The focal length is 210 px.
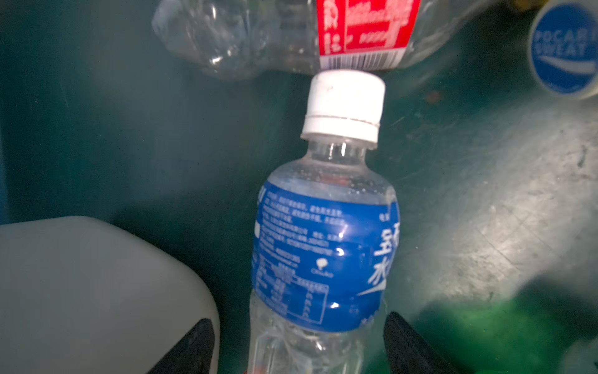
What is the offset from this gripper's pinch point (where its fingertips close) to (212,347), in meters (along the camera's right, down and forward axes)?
(-0.036, 0.009, 0.001)

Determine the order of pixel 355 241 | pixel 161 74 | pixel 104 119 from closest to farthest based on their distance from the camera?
pixel 355 241 → pixel 161 74 → pixel 104 119

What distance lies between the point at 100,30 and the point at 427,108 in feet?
0.826

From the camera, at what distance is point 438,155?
0.346 ft

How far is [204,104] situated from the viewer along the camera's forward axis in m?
0.149

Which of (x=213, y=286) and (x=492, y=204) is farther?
(x=213, y=286)

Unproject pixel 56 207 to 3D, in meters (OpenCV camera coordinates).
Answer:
(-0.281, 0.000, 0.247)

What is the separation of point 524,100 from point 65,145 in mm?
362

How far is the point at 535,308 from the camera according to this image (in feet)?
0.336

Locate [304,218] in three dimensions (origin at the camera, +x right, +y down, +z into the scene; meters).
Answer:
(0.004, 0.004, 0.078)

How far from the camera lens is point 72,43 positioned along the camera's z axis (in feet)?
0.613

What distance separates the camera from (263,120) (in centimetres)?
13.6

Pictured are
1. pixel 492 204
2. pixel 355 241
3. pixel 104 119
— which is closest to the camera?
pixel 355 241

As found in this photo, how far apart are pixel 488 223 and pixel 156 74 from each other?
232 millimetres

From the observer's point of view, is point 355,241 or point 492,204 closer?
point 355,241

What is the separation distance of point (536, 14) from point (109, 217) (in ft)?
1.064

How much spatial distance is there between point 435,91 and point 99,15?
25.2 centimetres

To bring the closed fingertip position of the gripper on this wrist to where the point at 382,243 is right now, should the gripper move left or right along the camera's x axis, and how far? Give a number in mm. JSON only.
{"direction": "right", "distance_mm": 34}

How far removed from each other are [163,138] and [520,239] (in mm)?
235

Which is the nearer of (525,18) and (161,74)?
(525,18)

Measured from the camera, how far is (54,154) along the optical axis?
0.749 feet

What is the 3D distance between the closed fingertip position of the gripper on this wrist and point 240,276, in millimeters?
83

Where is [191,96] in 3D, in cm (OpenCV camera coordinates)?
(-7.5, -7.5, 15.2)

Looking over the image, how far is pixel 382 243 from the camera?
0.079 m

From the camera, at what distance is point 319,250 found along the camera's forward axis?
76 millimetres

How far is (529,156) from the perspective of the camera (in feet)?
0.308

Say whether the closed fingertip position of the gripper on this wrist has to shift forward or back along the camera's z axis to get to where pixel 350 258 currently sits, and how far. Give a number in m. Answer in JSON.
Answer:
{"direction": "back", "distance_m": 0.019}
